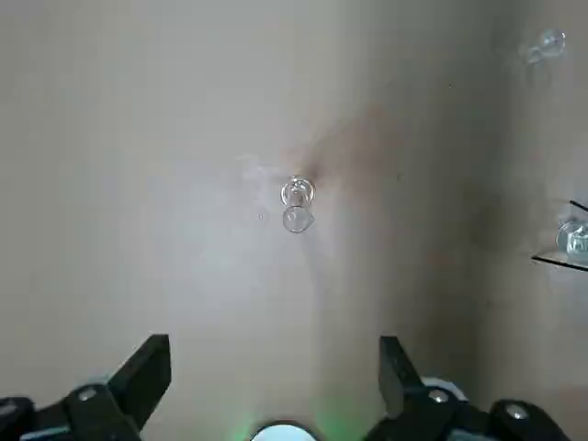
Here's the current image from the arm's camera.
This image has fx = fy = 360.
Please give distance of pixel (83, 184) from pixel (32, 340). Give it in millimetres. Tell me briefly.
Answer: Around 327 millimeters, point to point.
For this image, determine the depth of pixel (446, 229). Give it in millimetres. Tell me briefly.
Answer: Roughly 627 millimeters.
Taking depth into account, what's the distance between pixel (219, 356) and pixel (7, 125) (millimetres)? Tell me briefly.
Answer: Approximately 545 millimeters.
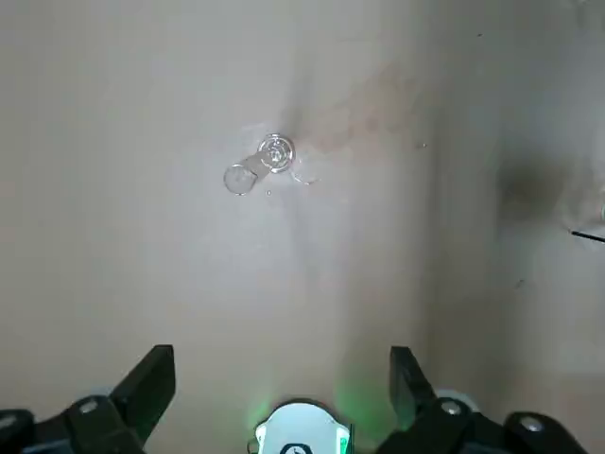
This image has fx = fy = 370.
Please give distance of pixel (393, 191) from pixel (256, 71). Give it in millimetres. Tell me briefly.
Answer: Around 279 millimeters, point to point.
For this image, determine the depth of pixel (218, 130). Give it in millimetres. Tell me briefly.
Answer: Roughly 575 millimeters.
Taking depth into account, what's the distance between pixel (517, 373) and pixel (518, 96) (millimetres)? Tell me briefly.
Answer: Approximately 486 millimeters.
